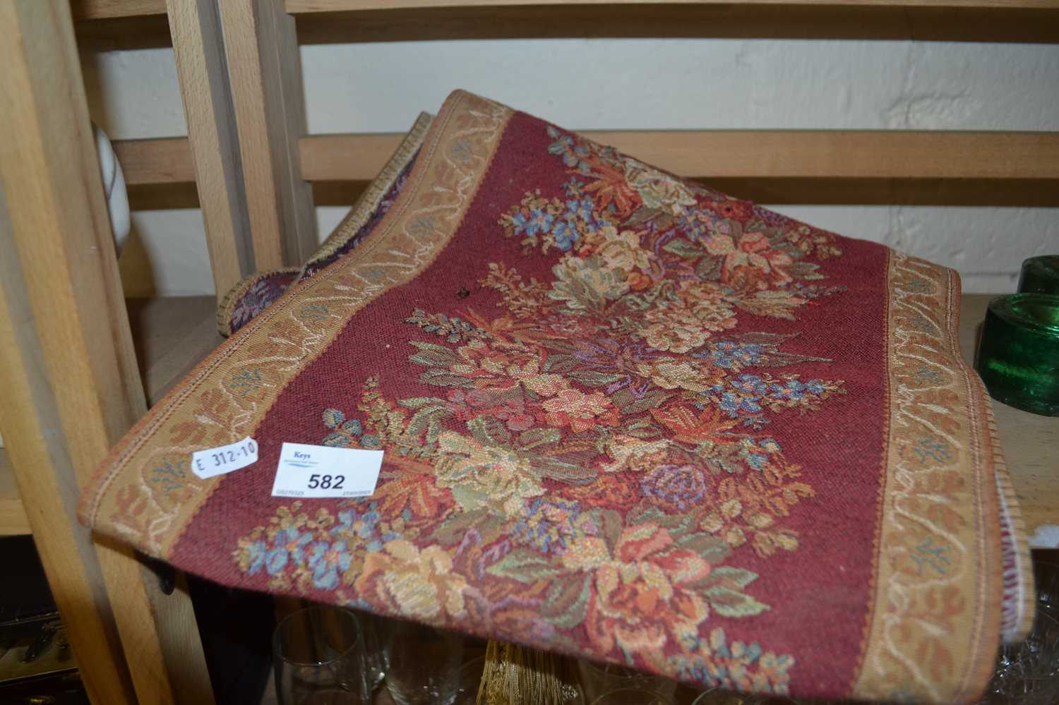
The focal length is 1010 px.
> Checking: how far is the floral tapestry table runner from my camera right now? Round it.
roughly 41 centimeters
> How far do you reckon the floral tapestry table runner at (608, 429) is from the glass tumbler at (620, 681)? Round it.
roughly 13 centimeters
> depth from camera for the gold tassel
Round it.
roughly 46 centimeters
